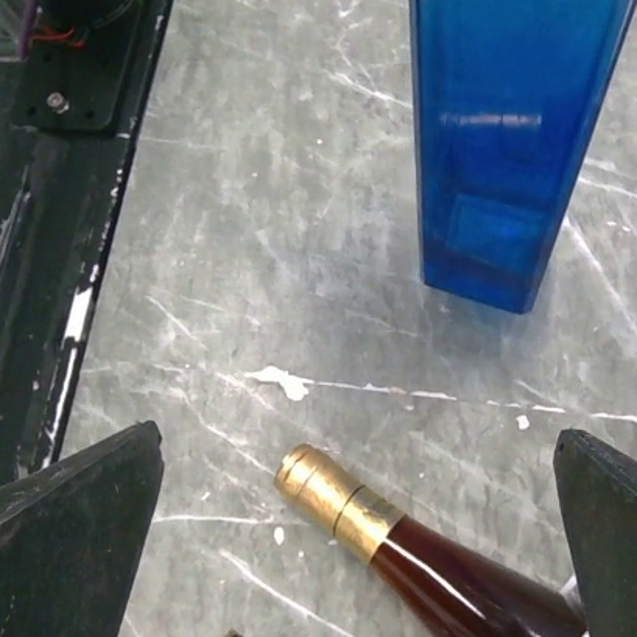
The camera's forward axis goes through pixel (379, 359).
Input: Give three numbers, x, y, z, in inches: the position of the racked blue bottle relative to the camera, with axes x forward, y right, z up.
Output: (7.3, 1.5, 3.4)
